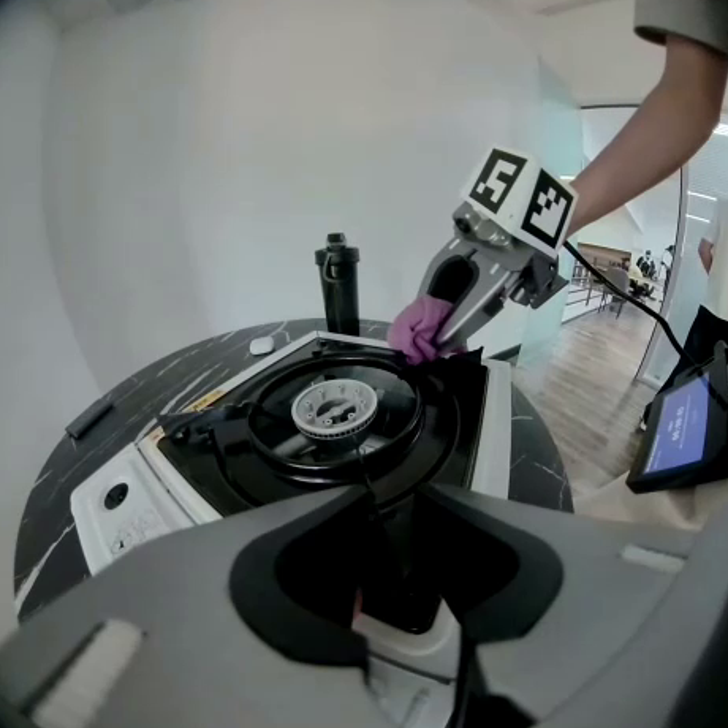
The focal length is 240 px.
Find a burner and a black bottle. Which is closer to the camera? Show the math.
Burner: pixel (331, 412), depth ~ 18.8 cm
Black bottle: pixel (339, 285), depth ~ 45.2 cm
Comparison: 18.8 < 45.2
Closer: burner
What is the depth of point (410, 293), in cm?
115.1
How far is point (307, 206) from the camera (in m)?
0.740
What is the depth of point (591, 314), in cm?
320.8
